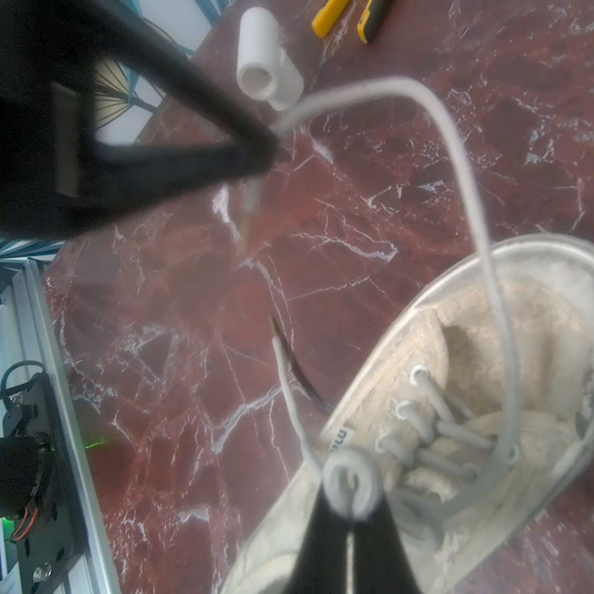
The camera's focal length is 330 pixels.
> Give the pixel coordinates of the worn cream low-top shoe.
(543,308)
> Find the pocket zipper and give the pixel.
I can't answer that: there isn't a pocket zipper in the photo.
